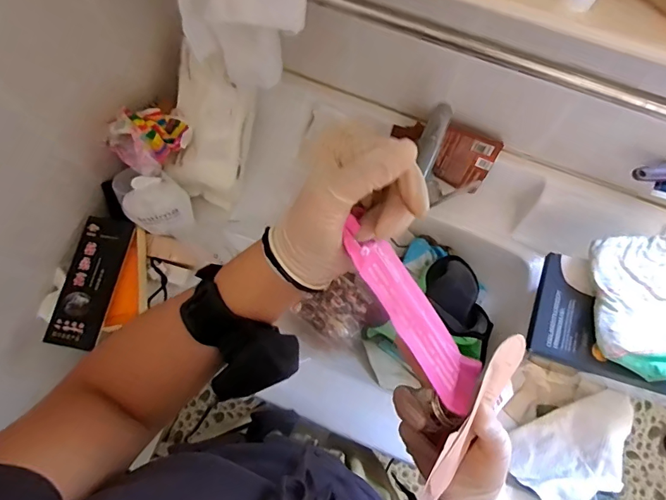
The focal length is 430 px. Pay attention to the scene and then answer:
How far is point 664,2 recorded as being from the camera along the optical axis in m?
0.329

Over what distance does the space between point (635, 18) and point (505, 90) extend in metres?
0.261

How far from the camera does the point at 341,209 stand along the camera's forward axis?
244mm

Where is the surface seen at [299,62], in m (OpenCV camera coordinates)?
(-0.051, -0.286, 0.659)

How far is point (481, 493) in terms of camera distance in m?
0.339

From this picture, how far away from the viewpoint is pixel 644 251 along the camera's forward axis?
0.545 m

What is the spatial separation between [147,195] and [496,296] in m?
0.557

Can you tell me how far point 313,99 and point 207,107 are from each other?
178 millimetres

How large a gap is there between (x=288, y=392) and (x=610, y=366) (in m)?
0.425

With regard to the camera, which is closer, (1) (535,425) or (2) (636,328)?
(2) (636,328)

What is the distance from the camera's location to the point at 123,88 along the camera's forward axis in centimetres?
64.1

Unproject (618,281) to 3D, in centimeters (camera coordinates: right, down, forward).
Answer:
(35.6, 3.9, 53.5)

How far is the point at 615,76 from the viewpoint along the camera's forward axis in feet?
1.596

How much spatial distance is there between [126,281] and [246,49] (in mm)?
348

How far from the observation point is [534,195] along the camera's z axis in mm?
667

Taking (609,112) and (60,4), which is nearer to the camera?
(60,4)

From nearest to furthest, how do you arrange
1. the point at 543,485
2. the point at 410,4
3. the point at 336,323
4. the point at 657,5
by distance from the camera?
the point at 657,5 → the point at 410,4 → the point at 543,485 → the point at 336,323

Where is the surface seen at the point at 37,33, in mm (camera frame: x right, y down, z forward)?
(-329, -241, 483)

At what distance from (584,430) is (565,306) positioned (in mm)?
174

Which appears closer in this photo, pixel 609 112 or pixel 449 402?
pixel 449 402

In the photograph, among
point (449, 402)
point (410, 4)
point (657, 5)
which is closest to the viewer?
point (449, 402)

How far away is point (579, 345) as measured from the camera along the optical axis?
53.6 cm

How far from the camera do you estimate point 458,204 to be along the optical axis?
2.363ft
